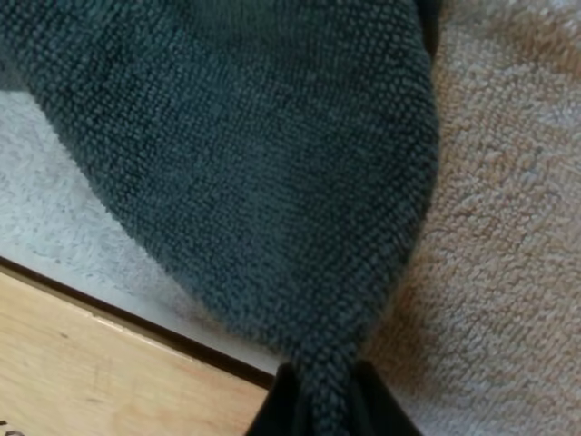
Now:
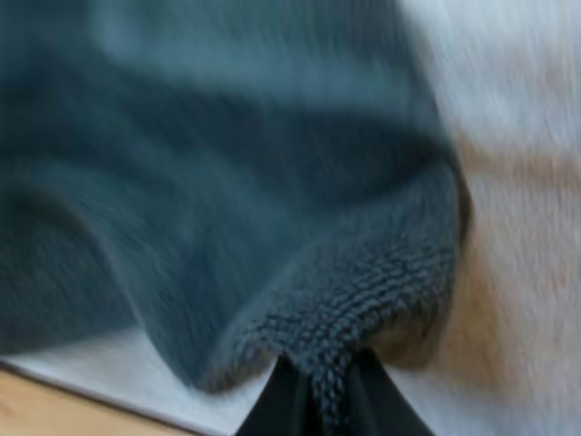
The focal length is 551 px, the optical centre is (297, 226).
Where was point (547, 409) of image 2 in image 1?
[464, 303]
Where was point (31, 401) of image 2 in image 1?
out of view
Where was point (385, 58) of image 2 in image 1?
out of view
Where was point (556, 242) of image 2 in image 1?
[528, 103]
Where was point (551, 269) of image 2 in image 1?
[513, 137]
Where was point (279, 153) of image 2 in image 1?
out of view
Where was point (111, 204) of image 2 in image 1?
out of view
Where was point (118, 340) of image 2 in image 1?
out of view
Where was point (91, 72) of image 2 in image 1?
out of view
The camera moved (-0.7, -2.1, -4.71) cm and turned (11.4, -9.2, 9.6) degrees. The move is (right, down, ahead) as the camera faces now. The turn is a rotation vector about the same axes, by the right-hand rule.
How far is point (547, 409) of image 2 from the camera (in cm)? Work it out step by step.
Match in image 1: (464, 303)
Lens distortion: small
Corrected for the turn = (464, 303) rotated by (-11.4, 9.2, -9.6) degrees = (599, 388)
Parallax in x = 599 - 547 = 52 px
Pixels from centre = 599 - 297 = 302 px
Depth = (focal length × move right - pixels from centre × move ahead) / parallax = (551 × (-0.7) - 302 × (-4.71)) / 52 = (-385.7 - (-1422.42)) / 52 = 1036.72 / 52 = 19.9 cm
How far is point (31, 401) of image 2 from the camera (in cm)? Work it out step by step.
Match in image 1: out of view, so can't triangulate
Depth ≈ 25.3 cm
